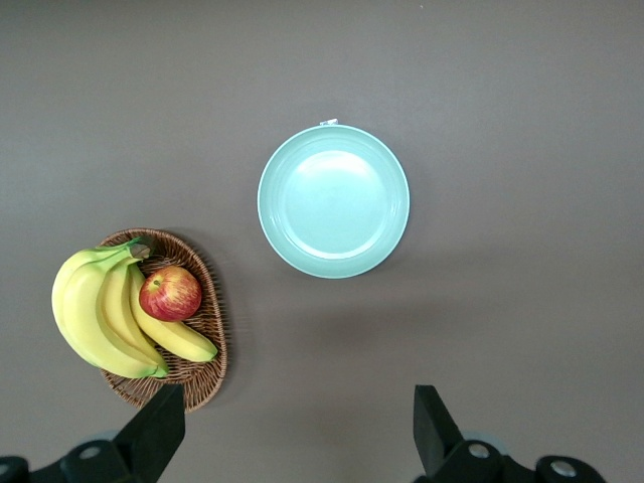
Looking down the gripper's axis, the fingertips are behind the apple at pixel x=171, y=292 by 33.4 cm.
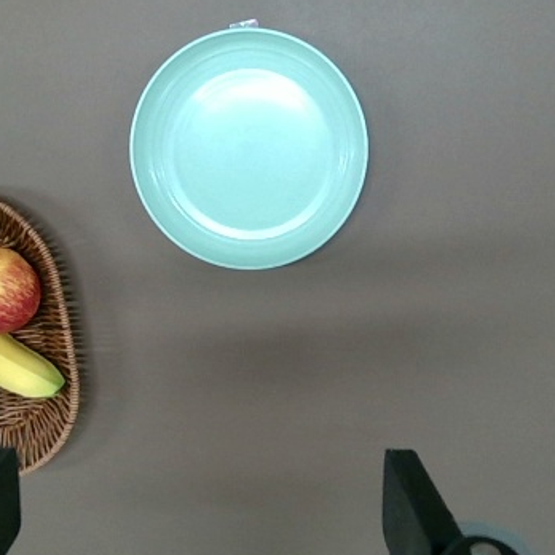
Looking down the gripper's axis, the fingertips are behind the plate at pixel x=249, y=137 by 37.3 cm.
